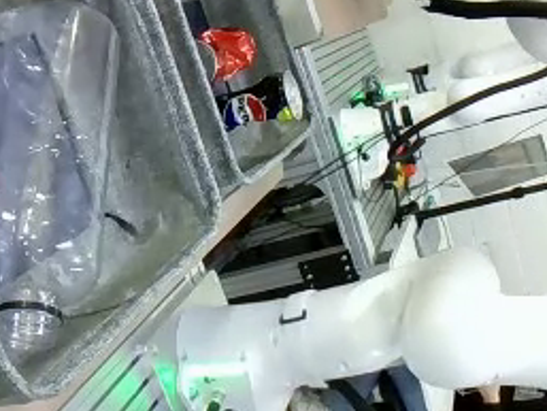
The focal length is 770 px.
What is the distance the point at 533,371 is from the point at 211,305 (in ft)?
1.463

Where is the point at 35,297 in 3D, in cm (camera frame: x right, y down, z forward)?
(-16.3, 5.9, 50.5)

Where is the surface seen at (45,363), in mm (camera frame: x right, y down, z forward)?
(-128, 85, 409)

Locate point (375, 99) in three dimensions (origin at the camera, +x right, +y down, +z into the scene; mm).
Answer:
(314, -335, 2358)

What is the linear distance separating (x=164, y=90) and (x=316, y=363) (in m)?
0.436

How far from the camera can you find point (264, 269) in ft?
8.170

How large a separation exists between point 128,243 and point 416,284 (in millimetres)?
381

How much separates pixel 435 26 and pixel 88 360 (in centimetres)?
305.7

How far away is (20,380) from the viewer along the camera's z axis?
0.350 metres

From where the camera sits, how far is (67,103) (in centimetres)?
57.1

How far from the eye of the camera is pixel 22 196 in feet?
1.718

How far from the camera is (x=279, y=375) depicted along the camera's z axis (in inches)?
35.81

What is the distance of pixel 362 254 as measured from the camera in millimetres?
1986

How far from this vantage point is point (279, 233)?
2.496m

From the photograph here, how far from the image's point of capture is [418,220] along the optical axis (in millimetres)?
2795

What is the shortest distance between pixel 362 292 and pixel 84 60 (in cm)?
46.8

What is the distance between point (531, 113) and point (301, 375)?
2678 mm

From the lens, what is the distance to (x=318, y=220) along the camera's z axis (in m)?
2.443
